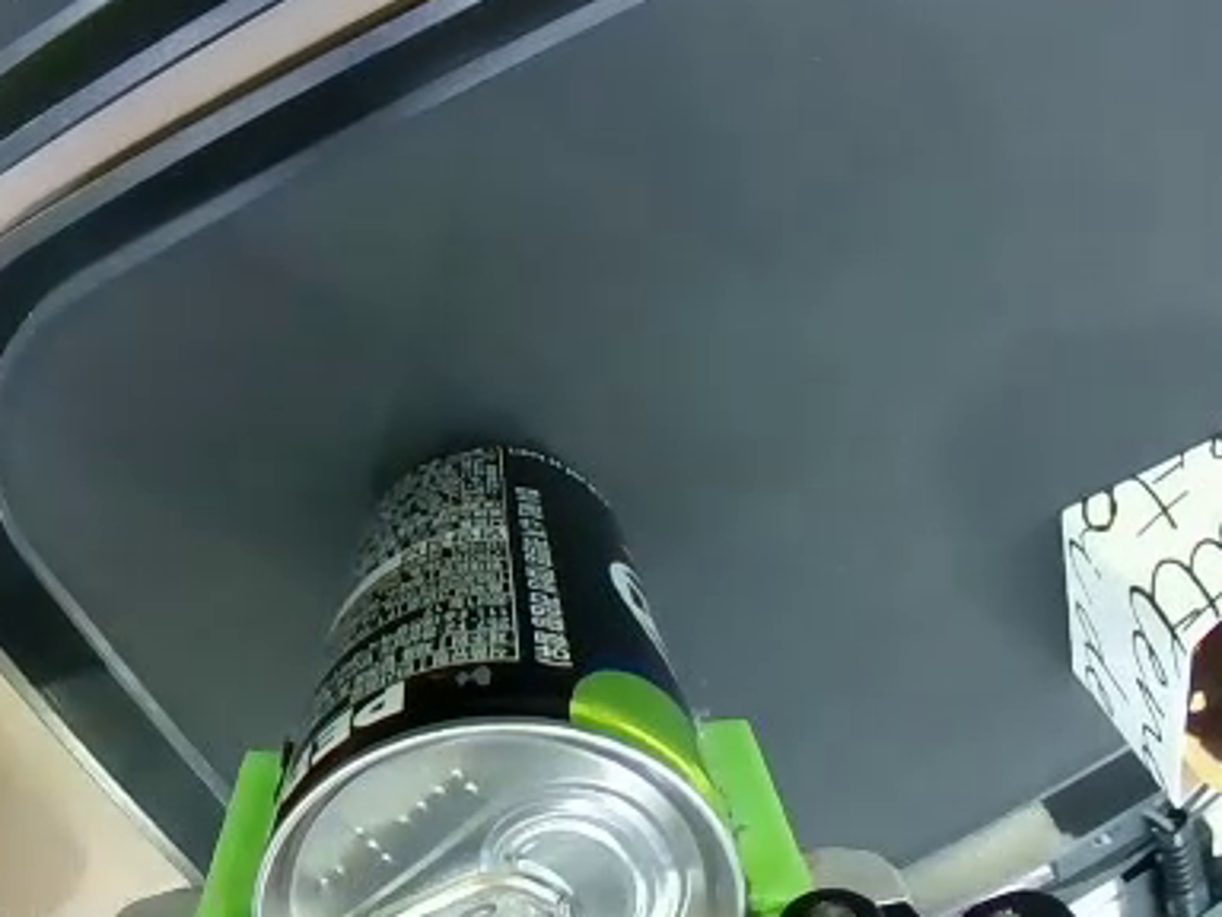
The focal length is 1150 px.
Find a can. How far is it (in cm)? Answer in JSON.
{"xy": [501, 899], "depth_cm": 11.0}
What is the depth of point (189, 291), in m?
0.20
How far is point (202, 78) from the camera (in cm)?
18.5
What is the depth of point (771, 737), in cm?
26.0
